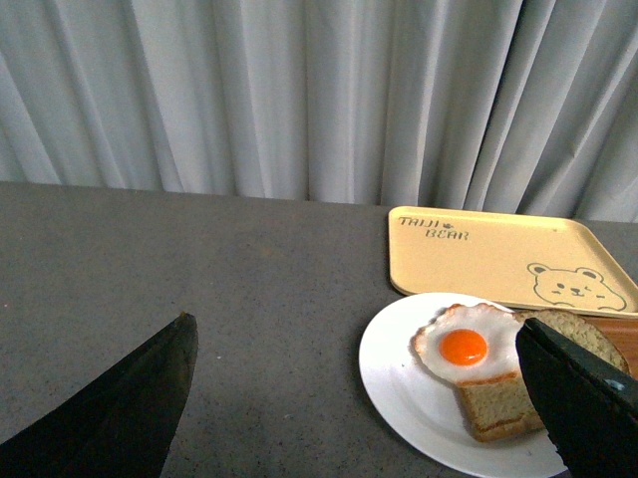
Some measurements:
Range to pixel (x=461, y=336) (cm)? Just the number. 38.9
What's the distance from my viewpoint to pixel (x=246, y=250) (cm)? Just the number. 57.5
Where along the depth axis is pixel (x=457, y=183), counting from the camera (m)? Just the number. 0.654
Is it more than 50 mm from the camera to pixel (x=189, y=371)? yes
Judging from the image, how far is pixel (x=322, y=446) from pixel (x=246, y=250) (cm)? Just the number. 31.6
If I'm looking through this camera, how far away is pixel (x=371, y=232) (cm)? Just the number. 62.1
